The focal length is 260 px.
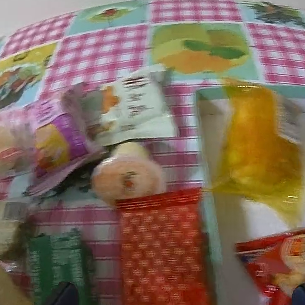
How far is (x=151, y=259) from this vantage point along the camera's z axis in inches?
6.00

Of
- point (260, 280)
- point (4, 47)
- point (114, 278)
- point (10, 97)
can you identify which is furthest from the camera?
point (4, 47)

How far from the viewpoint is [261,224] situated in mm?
160

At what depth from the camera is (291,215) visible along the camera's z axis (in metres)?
0.151

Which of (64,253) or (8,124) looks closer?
(64,253)

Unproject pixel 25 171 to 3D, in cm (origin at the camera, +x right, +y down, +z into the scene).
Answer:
(-11.9, 1.2, 22.2)

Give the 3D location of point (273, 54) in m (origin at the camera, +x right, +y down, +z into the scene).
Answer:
(0.134, -0.122, 0.263)

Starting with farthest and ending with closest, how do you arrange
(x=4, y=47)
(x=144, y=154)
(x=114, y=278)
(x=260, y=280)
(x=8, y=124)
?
1. (x=4, y=47)
2. (x=8, y=124)
3. (x=144, y=154)
4. (x=114, y=278)
5. (x=260, y=280)

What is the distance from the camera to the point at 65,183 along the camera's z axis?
0.684 feet

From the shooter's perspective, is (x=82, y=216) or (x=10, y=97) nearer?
(x=82, y=216)

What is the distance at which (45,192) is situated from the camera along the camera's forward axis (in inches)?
7.44

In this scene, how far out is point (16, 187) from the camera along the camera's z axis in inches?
8.59

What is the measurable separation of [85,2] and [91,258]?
1.308 feet

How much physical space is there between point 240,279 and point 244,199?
0.186 ft

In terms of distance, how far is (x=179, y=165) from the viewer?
0.659ft

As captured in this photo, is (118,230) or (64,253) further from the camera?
(118,230)

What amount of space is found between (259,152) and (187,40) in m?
0.198

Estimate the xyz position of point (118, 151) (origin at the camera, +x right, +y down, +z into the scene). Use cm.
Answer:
(-2.4, -0.1, 18.6)

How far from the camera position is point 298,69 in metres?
0.246

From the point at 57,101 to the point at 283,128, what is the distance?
0.588 feet

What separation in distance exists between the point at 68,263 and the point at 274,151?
0.473 feet

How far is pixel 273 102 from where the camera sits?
0.528 ft

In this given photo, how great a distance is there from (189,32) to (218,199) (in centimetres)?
22.4
